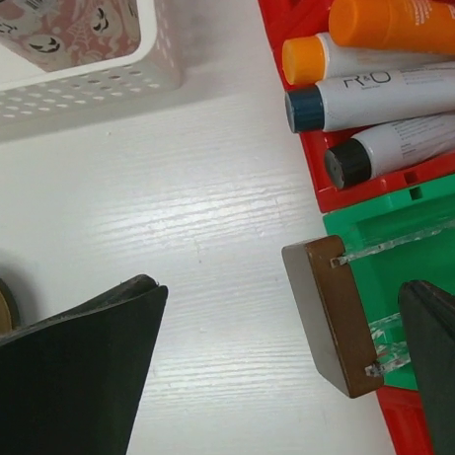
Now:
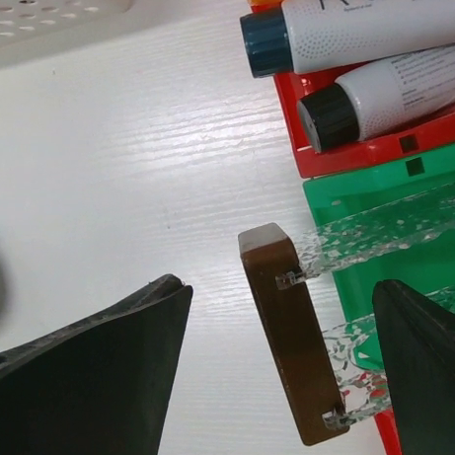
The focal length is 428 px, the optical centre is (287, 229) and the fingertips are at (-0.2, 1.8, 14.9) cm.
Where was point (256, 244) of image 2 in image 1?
[314, 239]
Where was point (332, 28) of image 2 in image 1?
[353, 99]
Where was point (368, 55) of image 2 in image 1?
[376, 120]
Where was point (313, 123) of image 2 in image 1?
[339, 165]
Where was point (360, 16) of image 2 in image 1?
[372, 92]
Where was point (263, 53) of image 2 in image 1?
[304, 115]
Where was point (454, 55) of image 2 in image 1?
[434, 122]
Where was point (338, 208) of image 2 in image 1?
[354, 233]
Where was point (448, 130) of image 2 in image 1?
[437, 168]
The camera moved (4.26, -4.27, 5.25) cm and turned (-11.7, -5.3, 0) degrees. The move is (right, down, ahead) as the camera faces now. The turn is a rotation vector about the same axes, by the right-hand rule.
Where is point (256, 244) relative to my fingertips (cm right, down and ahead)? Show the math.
Same point in image 1: (314, 239)
Lens distortion: small
Without the rotation = (314, 239) rotated by (11.7, 5.3, 0) degrees = (355, 150)
Shift in x = 355 - 256 = 99 px
Pixels from centre = 355 - 287 = 68 px
Depth = (focal length × move right - pixels from centre × move ahead) / shift = (428 × 4.26 - 68 × 5.25) / 99 = (1823.28 - 357) / 99 = 1466.28 / 99 = 14.8 cm
Right of the camera = (x - centre x) × depth / focal length = (256 - 287) × 14.8 / 428 = -1.1 cm
Down from the camera = (y - centre y) × depth / focal length = (244 - 229) × 14.8 / 428 = 0.5 cm
Offset = (right, down, depth) - fingertips = (-1.1, 0.5, 14.8) - (-0.2, 1.8, 14.9) = (-0.9, -1.3, -0.1) cm
Is that point where the fingertips would close? maybe
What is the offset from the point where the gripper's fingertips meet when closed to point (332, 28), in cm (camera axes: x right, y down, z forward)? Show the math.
Same point in image 1: (353, 99)
Lens distortion: small
Without the rotation = (353, 99) rotated by (11.7, 5.3, 0) degrees = (402, -8)
Shift in x = 402 - 332 = 70 px
Pixels from centre = 402 - 287 = 115 px
Depth = (focal length × move right - pixels from centre × move ahead) / shift = (428 × 4.26 - 115 × 5.25) / 70 = (1823.28 - 603.75) / 70 = 1219.53 / 70 = 17.4 cm
Right of the camera = (x - centre x) × depth / focal length = (332 - 287) × 17.4 / 428 = 1.8 cm
Down from the camera = (y - centre y) × depth / focal length = (28 - 229) × 17.4 / 428 = -8.2 cm
Offset = (right, down, depth) - fingertips = (1.8, -8.2, 17.4) - (-0.2, 1.8, 14.9) = (2.0, -10.0, 2.5) cm
Is that point where the fingertips would close? no
